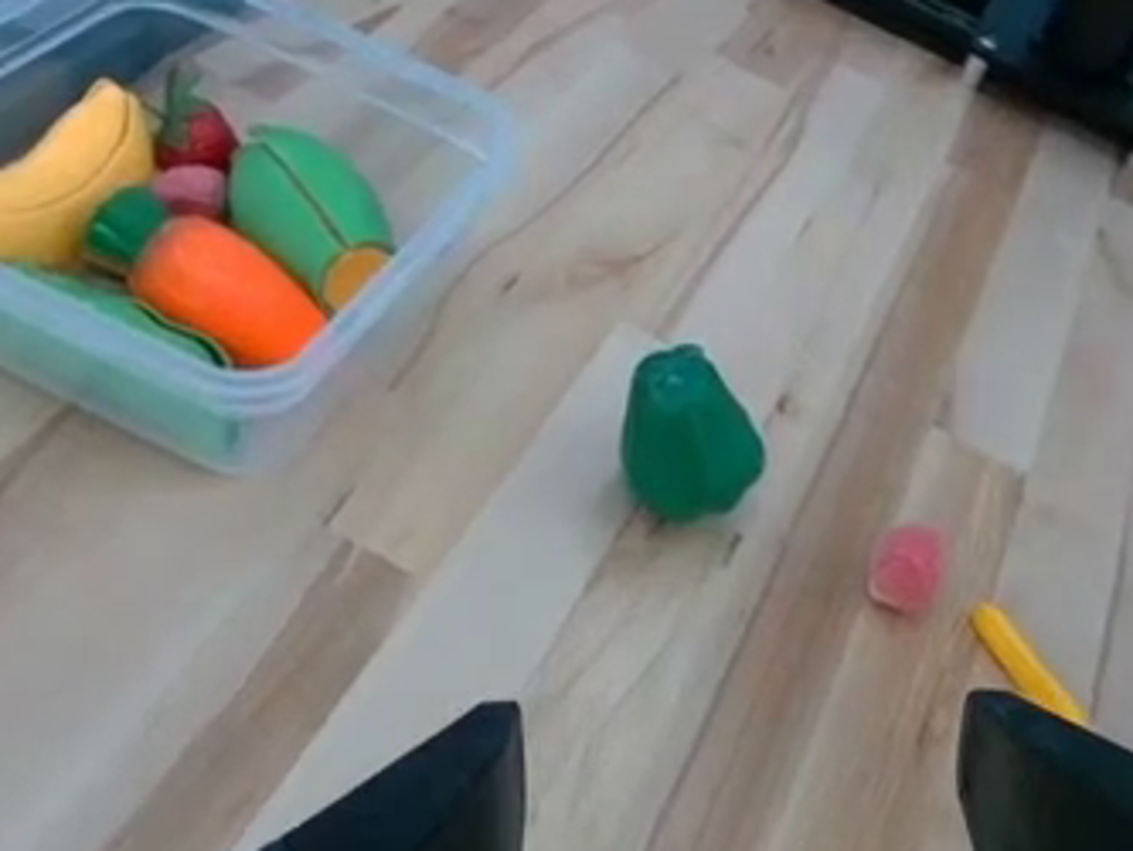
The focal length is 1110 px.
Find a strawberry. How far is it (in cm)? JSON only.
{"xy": [199, 137], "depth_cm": 40.4}
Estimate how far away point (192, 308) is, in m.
0.35
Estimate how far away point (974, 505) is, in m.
0.43
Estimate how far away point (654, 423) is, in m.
0.36
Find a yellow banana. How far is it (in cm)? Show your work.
Position in the image: (18, 212)
Opposite edges: (17, 157), (68, 264)
Apparent size = sqrt((68 - 17)**2 + (264 - 157)**2) = 119 px
Physical size ~ 3.8 cm
Distance = focal length * physical size / apparent size = 1110 * 3.8 / 119 = 35.4 cm
